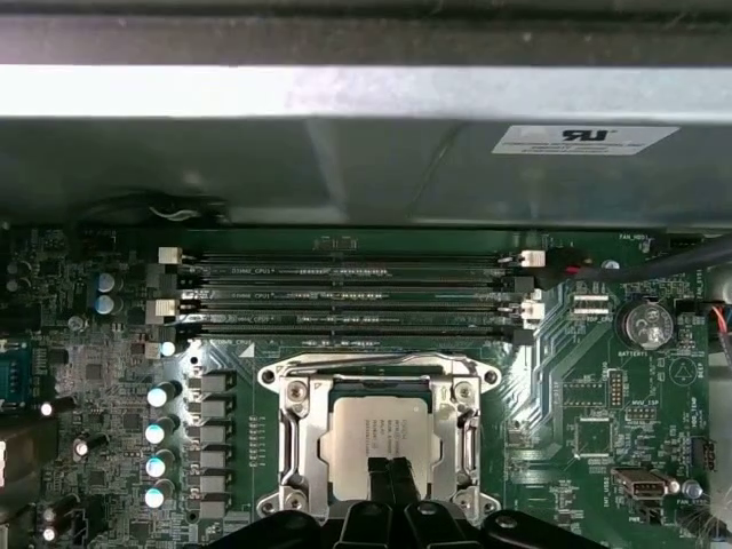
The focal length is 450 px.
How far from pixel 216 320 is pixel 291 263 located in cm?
3.9

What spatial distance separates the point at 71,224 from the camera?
0.16 m

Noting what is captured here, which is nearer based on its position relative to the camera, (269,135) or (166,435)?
(269,135)

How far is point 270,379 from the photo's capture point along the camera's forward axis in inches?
7.56

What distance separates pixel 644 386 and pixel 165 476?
0.682 ft

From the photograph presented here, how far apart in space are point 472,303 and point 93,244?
0.16 m

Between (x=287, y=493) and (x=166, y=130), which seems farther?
(x=287, y=493)

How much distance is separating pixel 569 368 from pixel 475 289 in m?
0.05

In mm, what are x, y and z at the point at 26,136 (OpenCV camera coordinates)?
(-74, -31, 98)

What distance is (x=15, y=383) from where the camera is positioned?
0.18 metres

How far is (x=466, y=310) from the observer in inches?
7.50

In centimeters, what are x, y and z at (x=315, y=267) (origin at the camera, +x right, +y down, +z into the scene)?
(-2.2, -0.5, 19.2)

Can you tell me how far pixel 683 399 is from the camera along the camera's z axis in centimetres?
19.4

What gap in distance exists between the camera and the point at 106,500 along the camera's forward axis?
18.9 centimetres

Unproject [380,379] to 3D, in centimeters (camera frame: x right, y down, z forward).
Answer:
(0.6, 4.0, 18.5)

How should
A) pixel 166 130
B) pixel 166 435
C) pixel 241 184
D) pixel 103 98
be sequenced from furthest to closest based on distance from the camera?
pixel 166 435 > pixel 241 184 > pixel 166 130 > pixel 103 98

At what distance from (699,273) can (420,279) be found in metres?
0.12

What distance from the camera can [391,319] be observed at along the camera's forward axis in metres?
0.19

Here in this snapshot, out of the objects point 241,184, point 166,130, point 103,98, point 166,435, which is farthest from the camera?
point 166,435

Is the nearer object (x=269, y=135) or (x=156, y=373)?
(x=269, y=135)

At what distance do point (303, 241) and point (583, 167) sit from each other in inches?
4.60

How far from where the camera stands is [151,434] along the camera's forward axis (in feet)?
0.60

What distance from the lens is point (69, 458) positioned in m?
0.19
